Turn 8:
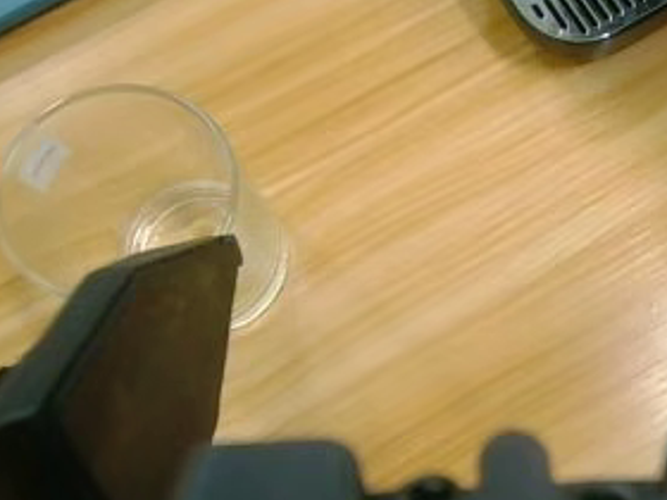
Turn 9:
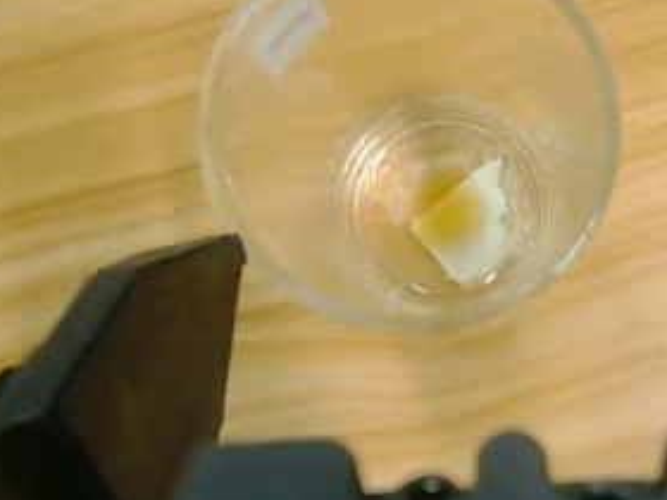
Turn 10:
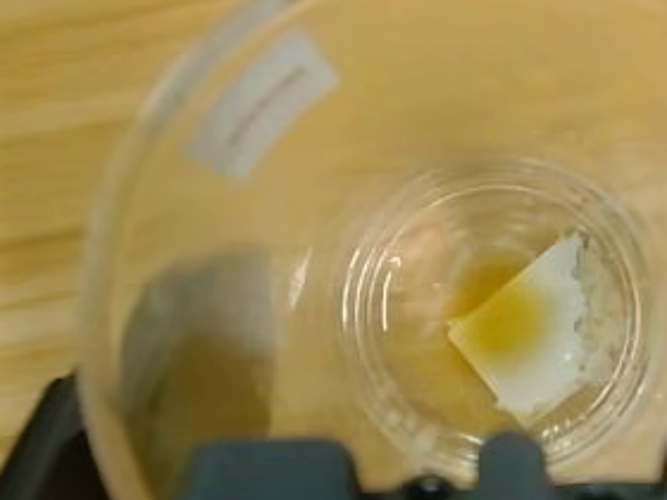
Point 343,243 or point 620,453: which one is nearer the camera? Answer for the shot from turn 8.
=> Point 620,453
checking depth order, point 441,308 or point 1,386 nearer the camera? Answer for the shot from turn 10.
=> Point 441,308
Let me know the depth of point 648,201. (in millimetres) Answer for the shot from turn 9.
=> Around 190 millimetres
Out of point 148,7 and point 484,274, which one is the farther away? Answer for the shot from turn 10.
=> Point 148,7
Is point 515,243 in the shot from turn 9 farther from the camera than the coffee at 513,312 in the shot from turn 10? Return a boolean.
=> True
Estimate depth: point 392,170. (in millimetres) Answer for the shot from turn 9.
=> Around 208 millimetres
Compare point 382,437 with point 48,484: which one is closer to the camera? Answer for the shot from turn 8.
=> Point 48,484
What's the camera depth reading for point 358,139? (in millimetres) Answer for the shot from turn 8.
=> Around 322 millimetres
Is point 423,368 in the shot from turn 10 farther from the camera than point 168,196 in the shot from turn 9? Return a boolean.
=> False
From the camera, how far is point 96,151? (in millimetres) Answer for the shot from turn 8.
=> Around 300 millimetres
